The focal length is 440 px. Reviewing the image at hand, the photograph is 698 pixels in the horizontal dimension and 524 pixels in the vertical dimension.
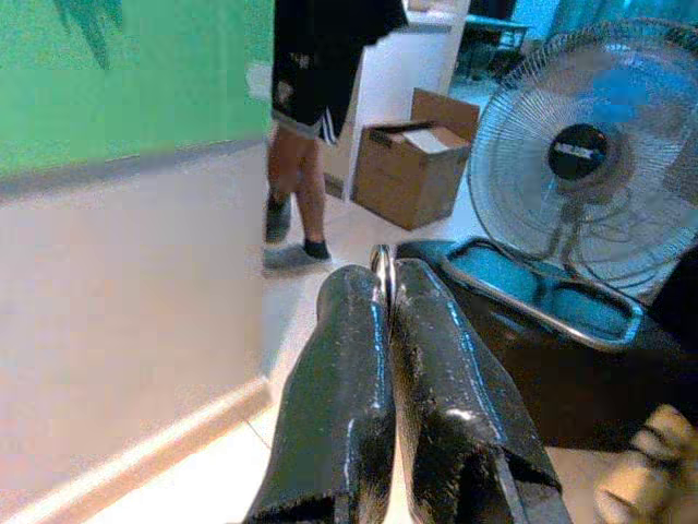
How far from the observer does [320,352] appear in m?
0.07

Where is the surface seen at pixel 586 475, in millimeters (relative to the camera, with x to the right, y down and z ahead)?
(484, 439, 902)

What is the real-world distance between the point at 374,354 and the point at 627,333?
91.4cm

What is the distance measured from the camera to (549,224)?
870mm

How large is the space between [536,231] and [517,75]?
304mm

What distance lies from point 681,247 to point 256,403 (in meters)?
0.83

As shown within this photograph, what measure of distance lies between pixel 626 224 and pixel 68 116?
33.80 inches

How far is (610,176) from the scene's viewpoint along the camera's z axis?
2.510ft

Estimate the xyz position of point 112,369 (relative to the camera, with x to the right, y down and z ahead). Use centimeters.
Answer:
(-35.4, 16.1, 65.1)

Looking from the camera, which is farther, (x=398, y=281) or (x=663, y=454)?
(x=663, y=454)

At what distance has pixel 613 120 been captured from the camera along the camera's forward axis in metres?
0.71

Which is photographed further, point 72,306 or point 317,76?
point 317,76

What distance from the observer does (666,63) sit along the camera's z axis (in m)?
0.67

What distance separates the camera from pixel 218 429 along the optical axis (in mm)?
878

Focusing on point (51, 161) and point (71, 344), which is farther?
point (71, 344)

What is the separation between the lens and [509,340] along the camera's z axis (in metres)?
0.81

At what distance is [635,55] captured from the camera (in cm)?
69.3

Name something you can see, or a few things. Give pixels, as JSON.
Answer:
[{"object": "thin metal key ring", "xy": [382, 258]}]
